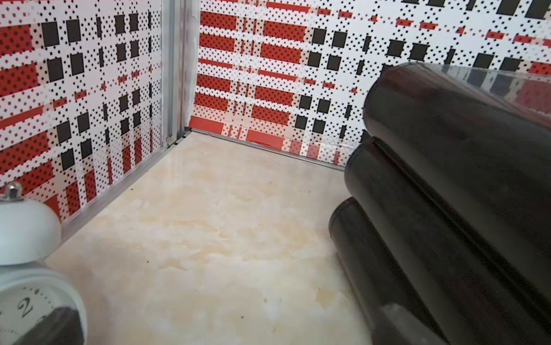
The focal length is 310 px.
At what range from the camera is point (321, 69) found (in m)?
0.519

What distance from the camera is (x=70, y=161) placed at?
1.152ft

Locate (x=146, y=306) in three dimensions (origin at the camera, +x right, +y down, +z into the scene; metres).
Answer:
(-0.107, 0.102, 0.253)

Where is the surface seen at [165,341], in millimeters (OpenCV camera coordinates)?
(-84, 117, 235)

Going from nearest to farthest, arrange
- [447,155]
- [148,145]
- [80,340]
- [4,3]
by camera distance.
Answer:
[80,340]
[447,155]
[4,3]
[148,145]

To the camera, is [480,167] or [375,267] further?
[375,267]

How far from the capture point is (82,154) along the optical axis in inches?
14.50

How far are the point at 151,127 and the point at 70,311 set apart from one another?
0.470 meters

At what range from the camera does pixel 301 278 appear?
12.33 inches

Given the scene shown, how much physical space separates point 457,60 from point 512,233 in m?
0.383

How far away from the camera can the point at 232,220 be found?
0.360 meters

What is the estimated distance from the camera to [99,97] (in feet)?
1.214

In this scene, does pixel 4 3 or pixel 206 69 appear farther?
pixel 206 69

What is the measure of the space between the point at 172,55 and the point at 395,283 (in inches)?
16.83

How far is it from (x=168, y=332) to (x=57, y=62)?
272 mm

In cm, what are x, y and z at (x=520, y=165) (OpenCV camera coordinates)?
(10.9, -0.4, 16.4)

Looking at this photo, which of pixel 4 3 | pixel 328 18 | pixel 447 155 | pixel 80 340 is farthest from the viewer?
pixel 328 18

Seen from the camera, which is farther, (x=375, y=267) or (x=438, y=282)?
(x=375, y=267)

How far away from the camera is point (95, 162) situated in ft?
1.306

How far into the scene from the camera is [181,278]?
0.282 meters

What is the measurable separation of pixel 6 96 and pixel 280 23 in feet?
1.266

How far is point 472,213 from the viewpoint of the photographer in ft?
0.597
